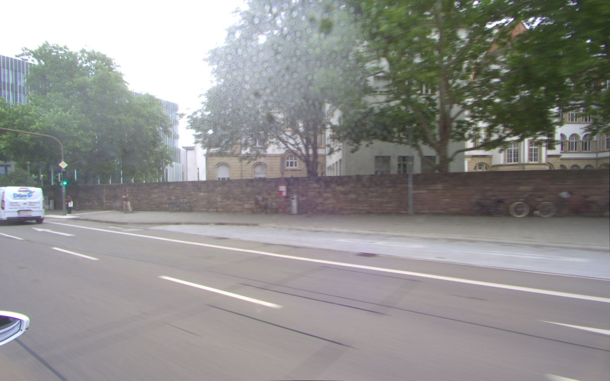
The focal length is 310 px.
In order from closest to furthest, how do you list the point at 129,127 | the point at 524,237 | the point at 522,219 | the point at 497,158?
the point at 524,237
the point at 522,219
the point at 129,127
the point at 497,158

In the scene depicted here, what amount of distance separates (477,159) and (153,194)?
132 feet

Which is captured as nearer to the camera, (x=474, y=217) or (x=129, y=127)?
(x=474, y=217)

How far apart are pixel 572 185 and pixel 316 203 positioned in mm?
12763

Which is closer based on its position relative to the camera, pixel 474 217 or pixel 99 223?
pixel 474 217

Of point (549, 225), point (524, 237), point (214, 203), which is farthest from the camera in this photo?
point (214, 203)

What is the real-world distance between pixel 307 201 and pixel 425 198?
22.6ft

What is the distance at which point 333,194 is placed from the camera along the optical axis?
61.4 ft

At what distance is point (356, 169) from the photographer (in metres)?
26.5

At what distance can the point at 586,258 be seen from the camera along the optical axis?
7707 mm

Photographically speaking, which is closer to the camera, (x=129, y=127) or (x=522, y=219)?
(x=522, y=219)

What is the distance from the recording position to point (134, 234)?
12.7 m

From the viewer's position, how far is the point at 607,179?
14326 mm

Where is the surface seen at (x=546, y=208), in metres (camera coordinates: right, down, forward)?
(11.46, 0.57, 14.82)

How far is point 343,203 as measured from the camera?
1851cm

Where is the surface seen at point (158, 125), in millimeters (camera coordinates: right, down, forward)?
(-14996, -6908, 31868)

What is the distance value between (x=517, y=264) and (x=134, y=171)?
121 ft

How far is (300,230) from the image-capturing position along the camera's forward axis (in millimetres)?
13506

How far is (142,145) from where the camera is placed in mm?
32969

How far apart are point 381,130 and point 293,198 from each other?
6.46 m

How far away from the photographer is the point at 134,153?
1340 inches

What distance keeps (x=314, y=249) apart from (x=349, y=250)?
106 centimetres

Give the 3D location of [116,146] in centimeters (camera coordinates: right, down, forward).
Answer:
(-1827, -466, 3017)
